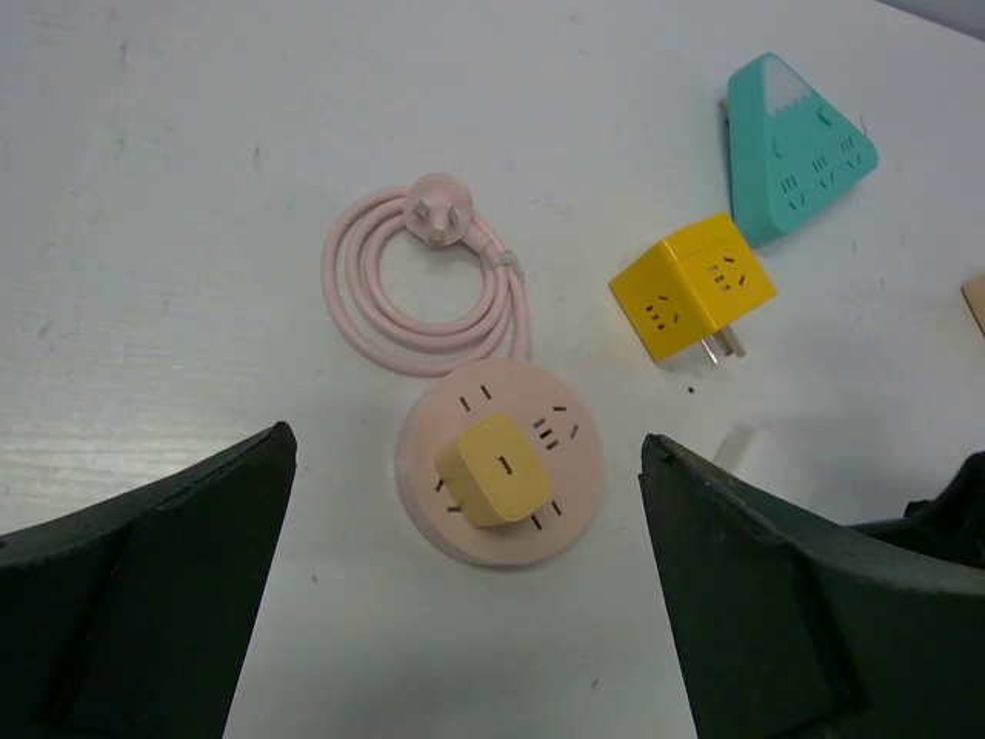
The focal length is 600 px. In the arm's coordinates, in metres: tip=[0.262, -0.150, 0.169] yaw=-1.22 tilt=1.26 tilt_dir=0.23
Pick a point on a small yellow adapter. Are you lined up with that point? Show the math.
Small yellow adapter: pixel (490, 468)
Where the gripper would land if lowered straight down: (360, 515)
Gap right in the picture ≈ 0.039 m
Gap up in the picture ≈ 0.013 m
Picture right, in the arm's axes = (cos(yaw), sin(yaw)) = (cos(-1.22), sin(-1.22)) = (0.344, -0.939)
Picture up, in the arm's axes = (-sin(yaw), cos(yaw)) = (0.939, 0.344)
Move = gap right · picture right + gap up · picture up = 0.039 · (0.344, -0.939) + 0.013 · (0.939, 0.344) = (0.026, -0.032) m
New position = tip + move = (0.262, -0.150) + (0.026, -0.032) = (0.288, -0.182) m
Distance to move = √(0.026² + (-0.032)²) = 0.041 m
Lined up (within 0.02 m)? 0.041 ≥ 0.02, so no
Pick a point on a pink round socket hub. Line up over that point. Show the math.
Pink round socket hub: pixel (514, 388)
Where the gripper would land if lowered straight down: (360, 515)
Gap right in the picture ≈ 0.067 m
Gap up in the picture ≈ 0.063 m
Picture right, in the arm's axes = (cos(yaw), sin(yaw)) = (cos(-1.22), sin(-1.22)) = (0.344, -0.939)
Picture up, in the arm's axes = (-sin(yaw), cos(yaw)) = (0.939, 0.344)
Move = gap right · picture right + gap up · picture up = 0.067 · (0.344, -0.939) + 0.063 · (0.939, 0.344) = (0.082, -0.041) m
New position = tip + move = (0.262, -0.150) + (0.082, -0.041) = (0.344, -0.191) m
Distance to move = √(0.082² + (-0.041)²) = 0.092 m
Lined up to begin with (within 0.02 m)? 0.092 ≥ 0.02, so no
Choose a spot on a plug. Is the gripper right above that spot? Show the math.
Plug: pixel (699, 280)
Where the gripper would land if lowered straight down: (360, 515)
Gap right in the picture ≈ 0.159 m
Gap up in the picture ≈ 0.126 m
Picture right, in the arm's axes = (cos(yaw), sin(yaw)) = (cos(-1.22), sin(-1.22)) = (0.344, -0.939)
Picture up, in the arm's axes = (-sin(yaw), cos(yaw)) = (0.939, 0.344)
Move = gap right · picture right + gap up · picture up = 0.159 · (0.344, -0.939) + 0.126 · (0.939, 0.344) = (0.173, -0.106) m
New position = tip + move = (0.262, -0.150) + (0.173, -0.106) = (0.435, -0.256) m
Distance to move = √(0.173² + (-0.106)²) = 0.203 m
Lined up (within 0.02 m)? 0.203 ≥ 0.02, so no
